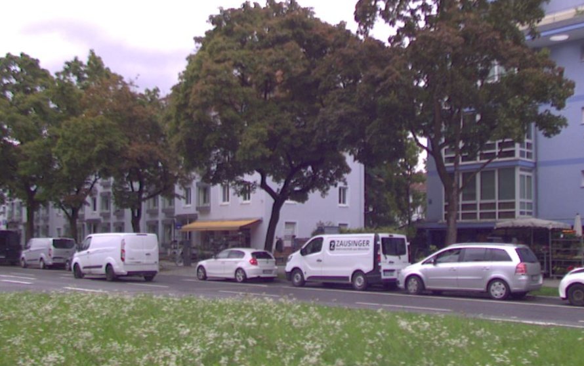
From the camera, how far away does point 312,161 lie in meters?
31.3

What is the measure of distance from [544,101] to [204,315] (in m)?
20.4

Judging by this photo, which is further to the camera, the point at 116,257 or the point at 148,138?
the point at 148,138

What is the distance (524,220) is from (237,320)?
20.0 meters

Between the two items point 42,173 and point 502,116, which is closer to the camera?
point 502,116

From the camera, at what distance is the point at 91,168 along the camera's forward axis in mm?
37492

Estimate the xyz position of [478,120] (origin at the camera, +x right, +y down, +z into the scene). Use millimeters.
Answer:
(7390, -2400, 25832)

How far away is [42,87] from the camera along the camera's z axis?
49.5 m

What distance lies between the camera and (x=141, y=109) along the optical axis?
122 ft

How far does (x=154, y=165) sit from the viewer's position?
38.6m

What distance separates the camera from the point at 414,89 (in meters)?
21.1

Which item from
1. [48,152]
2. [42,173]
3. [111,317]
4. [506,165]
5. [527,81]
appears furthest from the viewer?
[42,173]

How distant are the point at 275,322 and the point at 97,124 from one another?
27.5 m

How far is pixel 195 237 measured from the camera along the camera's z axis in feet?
164

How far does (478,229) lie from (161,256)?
1513 cm

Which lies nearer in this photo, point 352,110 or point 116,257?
point 352,110

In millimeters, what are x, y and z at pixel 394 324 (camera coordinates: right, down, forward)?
(1575, 2098, 9861)

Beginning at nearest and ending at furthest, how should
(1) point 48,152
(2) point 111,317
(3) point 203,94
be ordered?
(2) point 111,317 → (3) point 203,94 → (1) point 48,152

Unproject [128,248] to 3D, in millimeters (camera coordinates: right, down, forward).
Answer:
(-6391, 2513, 25779)

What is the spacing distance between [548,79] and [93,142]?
22.9m

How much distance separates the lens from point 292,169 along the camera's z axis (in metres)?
31.2

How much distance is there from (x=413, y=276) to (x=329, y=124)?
278 inches

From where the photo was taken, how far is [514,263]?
1817cm
